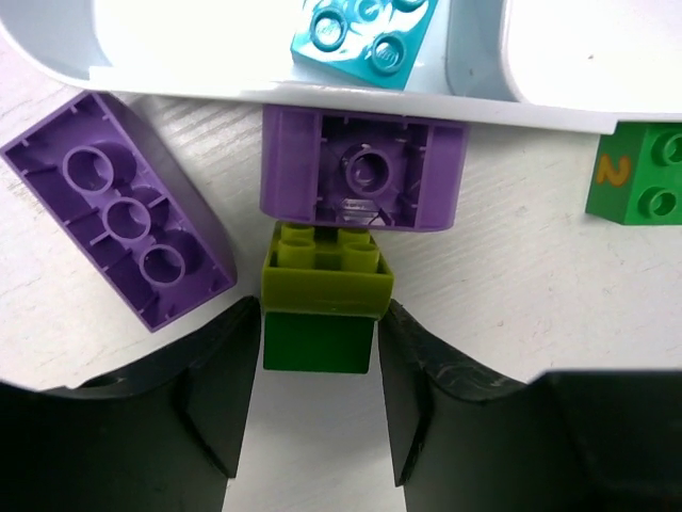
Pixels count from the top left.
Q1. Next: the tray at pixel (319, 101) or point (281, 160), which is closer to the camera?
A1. Should be the tray at pixel (319, 101).

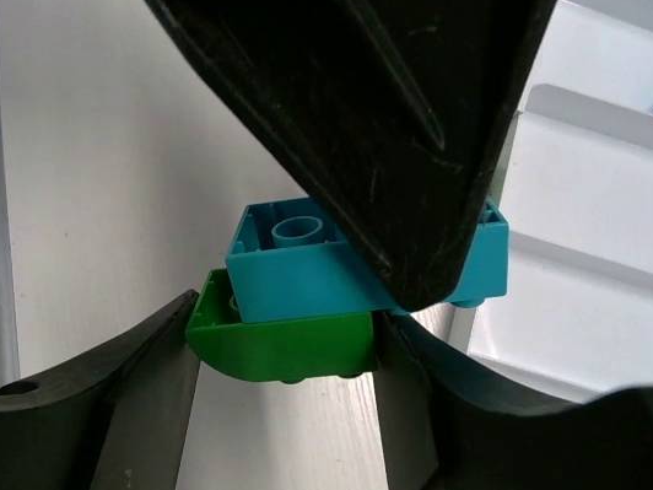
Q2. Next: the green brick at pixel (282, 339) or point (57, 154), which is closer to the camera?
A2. Should be the green brick at pixel (282, 339).

